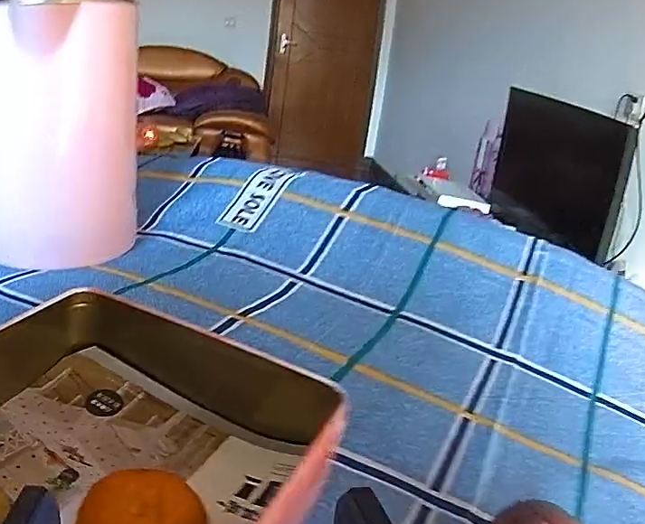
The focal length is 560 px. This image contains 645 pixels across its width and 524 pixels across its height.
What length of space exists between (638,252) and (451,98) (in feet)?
5.960

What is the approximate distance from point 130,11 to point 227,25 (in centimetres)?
400.2

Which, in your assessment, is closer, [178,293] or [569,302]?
[178,293]

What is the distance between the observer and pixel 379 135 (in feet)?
14.697

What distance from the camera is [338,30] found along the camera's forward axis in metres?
4.210

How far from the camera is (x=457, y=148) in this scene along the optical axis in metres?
3.006

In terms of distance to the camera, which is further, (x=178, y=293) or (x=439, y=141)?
(x=439, y=141)

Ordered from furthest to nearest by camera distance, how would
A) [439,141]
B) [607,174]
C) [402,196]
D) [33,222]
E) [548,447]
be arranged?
[439,141], [607,174], [402,196], [33,222], [548,447]

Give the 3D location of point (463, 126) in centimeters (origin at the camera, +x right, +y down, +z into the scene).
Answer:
(79.6, -75.7, 295.3)

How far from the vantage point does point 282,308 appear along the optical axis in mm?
385

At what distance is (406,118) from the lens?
385.7 centimetres

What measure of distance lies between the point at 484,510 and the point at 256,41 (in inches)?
169.17

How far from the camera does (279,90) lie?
4.311m

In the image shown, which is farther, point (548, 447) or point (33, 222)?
point (33, 222)

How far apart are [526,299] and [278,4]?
13.784ft

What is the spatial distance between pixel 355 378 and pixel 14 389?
0.618 ft

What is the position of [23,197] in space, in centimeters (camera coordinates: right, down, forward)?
(-21.1, -5.3, 35.9)

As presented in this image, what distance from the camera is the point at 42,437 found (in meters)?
0.218

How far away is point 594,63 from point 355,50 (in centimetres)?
277.2

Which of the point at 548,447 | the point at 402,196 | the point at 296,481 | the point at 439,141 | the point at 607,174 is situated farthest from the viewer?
the point at 439,141

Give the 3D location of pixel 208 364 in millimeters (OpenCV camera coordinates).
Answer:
(-52, 47, 250)

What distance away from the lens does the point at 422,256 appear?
1.428ft

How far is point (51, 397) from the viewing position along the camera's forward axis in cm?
24.3
